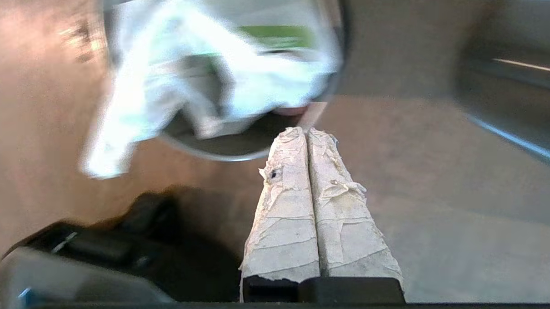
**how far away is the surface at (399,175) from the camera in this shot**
I'd say 22.2 in.

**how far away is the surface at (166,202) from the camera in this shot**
I'd say 25.7 in.

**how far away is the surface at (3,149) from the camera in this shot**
I'd say 28.9 in.

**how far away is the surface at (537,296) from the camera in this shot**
I'd say 24.0 in.

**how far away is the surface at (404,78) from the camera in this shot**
I'd say 19.7 in.

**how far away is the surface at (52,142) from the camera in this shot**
I'd say 27.3 in.

